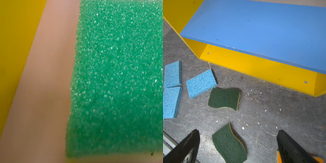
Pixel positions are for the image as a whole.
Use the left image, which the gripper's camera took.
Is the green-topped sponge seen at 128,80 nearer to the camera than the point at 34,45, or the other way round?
green-topped sponge seen at 128,80

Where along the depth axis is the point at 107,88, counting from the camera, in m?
0.111

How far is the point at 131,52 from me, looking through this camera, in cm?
12.1

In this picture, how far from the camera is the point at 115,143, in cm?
9.5

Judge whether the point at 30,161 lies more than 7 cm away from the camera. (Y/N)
Y

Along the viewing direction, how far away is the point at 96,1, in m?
0.150

